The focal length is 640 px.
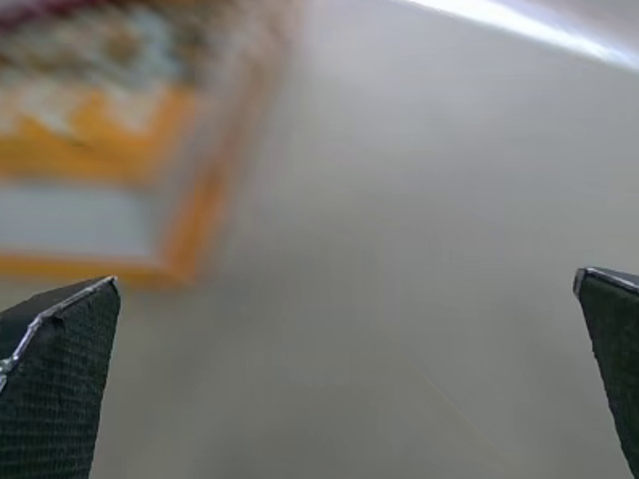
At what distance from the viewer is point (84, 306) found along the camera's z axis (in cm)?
8.6

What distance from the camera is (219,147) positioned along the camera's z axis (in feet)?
0.586

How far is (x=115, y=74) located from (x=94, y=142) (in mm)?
32

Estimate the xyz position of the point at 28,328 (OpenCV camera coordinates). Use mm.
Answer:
(-33, 10, 71)

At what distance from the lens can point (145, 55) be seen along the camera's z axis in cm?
17.5

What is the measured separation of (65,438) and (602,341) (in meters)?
0.076

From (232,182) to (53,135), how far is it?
58 millimetres

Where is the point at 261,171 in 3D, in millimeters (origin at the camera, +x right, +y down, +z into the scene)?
(-18, -21, 196)

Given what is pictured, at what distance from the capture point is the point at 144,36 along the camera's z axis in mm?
184

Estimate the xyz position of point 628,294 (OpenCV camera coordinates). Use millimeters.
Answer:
(42, 8, 89)

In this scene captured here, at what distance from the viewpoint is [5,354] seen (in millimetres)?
67

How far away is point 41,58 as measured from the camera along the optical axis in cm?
17.7

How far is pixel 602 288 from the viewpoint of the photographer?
9.6 centimetres

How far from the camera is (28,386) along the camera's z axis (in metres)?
0.068

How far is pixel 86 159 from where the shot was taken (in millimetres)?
142
